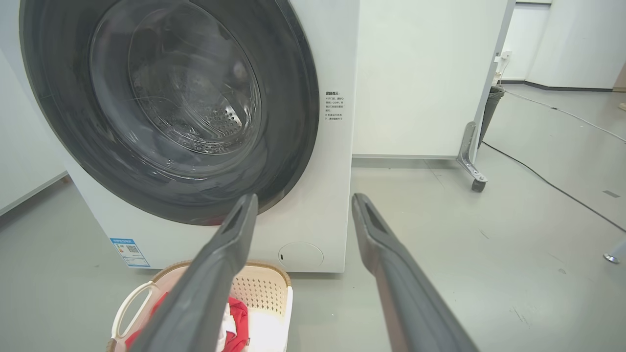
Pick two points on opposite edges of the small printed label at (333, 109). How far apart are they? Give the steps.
Actual size ≈ 4.4 cm
Edges: (333, 91), (333, 120)
Apparent size = 120 - 91 = 29 px
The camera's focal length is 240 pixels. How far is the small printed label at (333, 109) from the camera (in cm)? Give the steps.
Distance = focal length × actual size / apparent size = 240 × 4.4 / 29 = 36.4 cm
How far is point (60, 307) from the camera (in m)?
0.60
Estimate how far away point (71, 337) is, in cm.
53.0
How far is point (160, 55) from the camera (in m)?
0.40
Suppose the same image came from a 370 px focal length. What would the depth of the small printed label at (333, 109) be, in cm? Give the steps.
Distance = focal length × actual size / apparent size = 370 × 4.4 / 29 = 56.1 cm
